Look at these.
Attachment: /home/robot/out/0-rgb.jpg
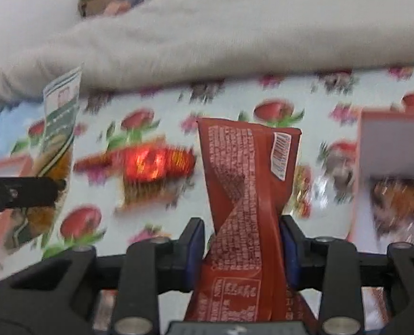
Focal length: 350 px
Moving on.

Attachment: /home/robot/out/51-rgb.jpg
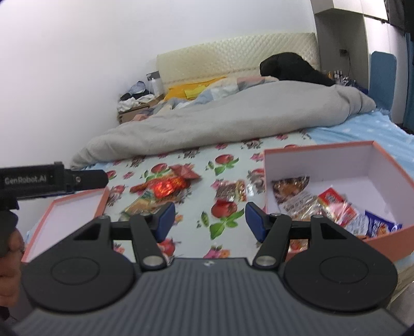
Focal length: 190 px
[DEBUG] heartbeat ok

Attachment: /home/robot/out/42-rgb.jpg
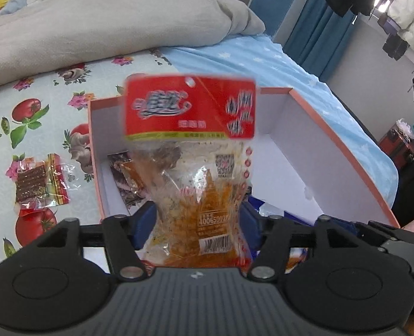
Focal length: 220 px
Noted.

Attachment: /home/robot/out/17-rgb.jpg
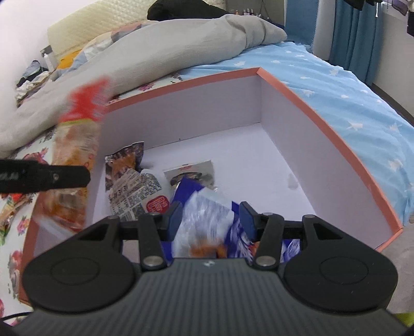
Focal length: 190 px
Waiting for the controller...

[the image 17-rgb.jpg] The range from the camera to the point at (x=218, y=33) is 0.603 meters.
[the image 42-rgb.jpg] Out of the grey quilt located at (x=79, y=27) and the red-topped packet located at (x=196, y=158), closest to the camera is the red-topped packet.
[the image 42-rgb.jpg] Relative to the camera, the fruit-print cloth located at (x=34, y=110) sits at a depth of 0.327 meters.
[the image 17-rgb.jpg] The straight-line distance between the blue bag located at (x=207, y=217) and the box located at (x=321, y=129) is 0.156 meters.
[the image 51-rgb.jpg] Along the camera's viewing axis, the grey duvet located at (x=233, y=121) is 0.790 meters out.
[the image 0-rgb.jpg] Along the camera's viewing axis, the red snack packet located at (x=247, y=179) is 0.143 meters out.
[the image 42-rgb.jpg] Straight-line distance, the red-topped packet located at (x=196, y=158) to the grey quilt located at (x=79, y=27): 0.503 meters.
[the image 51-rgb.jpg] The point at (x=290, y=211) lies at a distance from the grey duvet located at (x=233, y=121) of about 0.480 meters.
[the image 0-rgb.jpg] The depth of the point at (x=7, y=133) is 0.771 meters.
